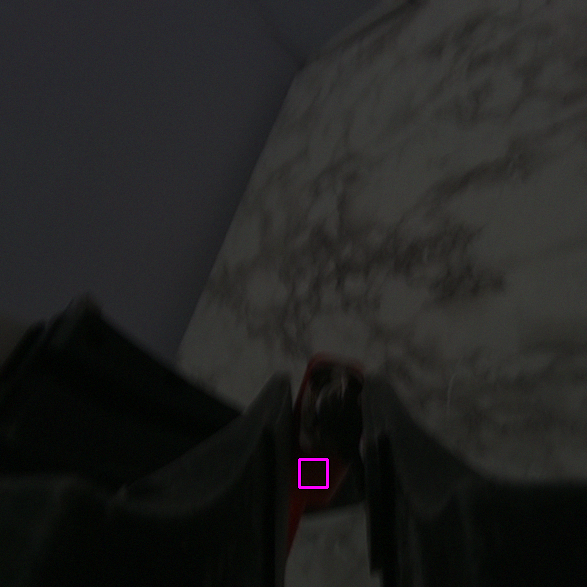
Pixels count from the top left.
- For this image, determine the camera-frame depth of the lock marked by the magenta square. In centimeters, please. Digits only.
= 15.2
